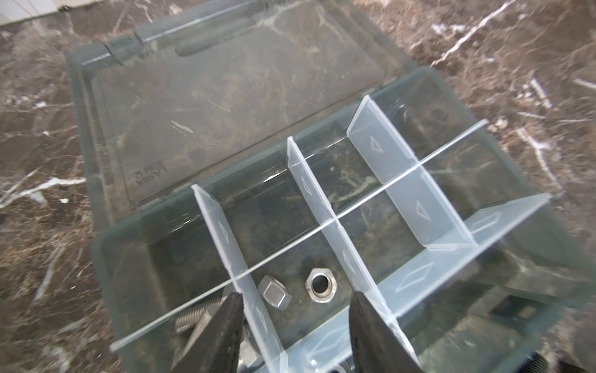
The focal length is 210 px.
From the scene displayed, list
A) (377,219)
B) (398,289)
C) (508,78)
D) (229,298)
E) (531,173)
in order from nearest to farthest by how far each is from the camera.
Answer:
(229,298) → (398,289) → (377,219) → (531,173) → (508,78)

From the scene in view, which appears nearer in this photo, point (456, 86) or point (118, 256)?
point (118, 256)

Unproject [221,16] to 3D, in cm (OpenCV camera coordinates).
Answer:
(-8.9, -19.2, 25.2)

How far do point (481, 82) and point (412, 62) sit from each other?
113 mm

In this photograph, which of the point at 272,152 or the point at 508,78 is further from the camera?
the point at 508,78

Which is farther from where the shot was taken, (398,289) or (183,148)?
(183,148)

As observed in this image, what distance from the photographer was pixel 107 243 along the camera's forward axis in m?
0.14

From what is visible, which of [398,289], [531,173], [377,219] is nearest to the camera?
[398,289]

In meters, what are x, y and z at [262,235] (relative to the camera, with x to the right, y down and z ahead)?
(-0.029, 0.042, 0.186)

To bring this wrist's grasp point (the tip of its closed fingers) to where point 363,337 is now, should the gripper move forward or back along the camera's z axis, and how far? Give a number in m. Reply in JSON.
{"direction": "back", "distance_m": 0.017}

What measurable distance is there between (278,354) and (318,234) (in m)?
0.09

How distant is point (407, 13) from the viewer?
27.2cm

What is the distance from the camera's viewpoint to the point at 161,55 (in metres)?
0.23

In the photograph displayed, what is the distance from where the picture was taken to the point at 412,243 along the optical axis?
0.19m

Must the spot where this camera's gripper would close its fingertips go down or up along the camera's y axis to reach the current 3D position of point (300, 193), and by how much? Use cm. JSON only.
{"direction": "up", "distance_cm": 4.4}

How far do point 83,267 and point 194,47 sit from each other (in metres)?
0.23

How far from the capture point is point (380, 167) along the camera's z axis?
192 millimetres

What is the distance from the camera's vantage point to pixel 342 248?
0.508 ft

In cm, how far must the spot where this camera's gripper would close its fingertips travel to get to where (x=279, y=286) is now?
6.2

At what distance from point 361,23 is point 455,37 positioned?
0.13m

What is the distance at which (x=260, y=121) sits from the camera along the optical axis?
0.718 feet

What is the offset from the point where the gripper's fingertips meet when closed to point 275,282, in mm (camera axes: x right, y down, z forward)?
(-15, 16, 59)

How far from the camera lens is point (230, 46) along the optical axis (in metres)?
0.24

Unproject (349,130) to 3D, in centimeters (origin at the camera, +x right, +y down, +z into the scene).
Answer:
(5.4, -5.0, 20.5)

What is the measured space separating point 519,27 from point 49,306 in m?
0.58

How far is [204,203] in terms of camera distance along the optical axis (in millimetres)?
138

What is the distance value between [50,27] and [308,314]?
1.330ft
